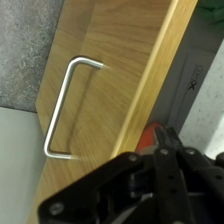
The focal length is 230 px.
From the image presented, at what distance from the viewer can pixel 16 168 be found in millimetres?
617

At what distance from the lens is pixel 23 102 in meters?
0.979

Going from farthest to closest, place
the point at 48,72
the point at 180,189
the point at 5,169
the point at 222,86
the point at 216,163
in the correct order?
1. the point at 48,72
2. the point at 5,169
3. the point at 222,86
4. the point at 216,163
5. the point at 180,189

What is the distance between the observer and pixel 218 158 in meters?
0.119

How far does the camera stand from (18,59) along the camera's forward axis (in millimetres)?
909

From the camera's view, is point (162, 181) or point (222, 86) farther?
point (222, 86)

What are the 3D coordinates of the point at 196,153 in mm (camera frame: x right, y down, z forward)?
(47, 23, 125)

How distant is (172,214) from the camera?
0.074m

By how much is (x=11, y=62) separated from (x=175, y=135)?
0.895 metres

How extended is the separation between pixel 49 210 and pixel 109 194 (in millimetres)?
28

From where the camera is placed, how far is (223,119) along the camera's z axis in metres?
0.156

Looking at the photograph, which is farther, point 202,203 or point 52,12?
point 52,12

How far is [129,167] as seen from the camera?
0.368ft

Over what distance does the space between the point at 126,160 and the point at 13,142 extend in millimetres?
699

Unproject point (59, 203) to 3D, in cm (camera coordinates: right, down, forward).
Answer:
(-2.0, 3.6, 8.9)

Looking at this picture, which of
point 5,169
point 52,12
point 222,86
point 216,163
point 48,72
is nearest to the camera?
point 216,163

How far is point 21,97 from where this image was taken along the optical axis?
967 millimetres

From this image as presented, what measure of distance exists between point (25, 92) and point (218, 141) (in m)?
0.922

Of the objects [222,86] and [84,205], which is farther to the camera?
[222,86]

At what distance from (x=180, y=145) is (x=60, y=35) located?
2.249 feet

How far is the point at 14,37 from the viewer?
2.869 feet

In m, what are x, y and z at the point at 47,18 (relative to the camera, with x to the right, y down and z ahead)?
(-0.248, -0.359, 0.886)

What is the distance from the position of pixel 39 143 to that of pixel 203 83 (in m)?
0.694
